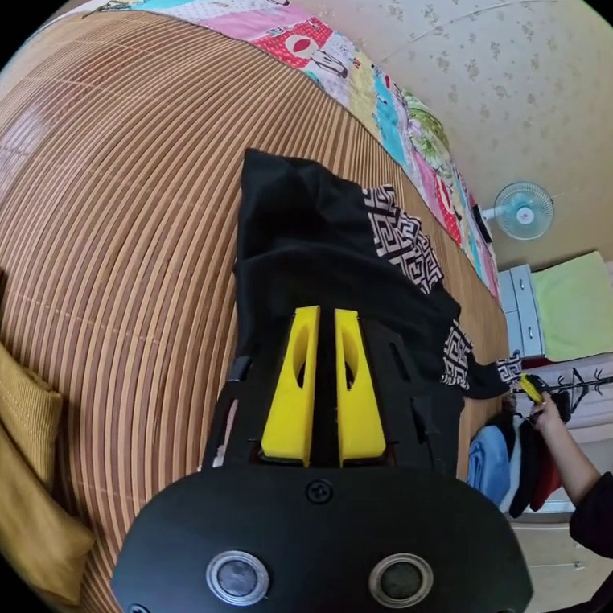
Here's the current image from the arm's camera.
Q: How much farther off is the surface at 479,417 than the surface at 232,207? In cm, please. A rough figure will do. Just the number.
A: 32
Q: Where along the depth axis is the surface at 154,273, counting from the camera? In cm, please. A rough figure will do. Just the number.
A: 13
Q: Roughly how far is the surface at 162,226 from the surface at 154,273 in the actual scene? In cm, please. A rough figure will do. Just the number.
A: 3
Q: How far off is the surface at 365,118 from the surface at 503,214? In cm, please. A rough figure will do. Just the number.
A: 121
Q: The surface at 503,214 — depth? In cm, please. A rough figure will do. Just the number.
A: 97
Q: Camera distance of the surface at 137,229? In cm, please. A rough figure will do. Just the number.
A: 12
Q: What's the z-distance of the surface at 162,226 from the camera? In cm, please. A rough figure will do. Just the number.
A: 14
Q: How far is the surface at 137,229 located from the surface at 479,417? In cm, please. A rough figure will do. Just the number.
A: 81
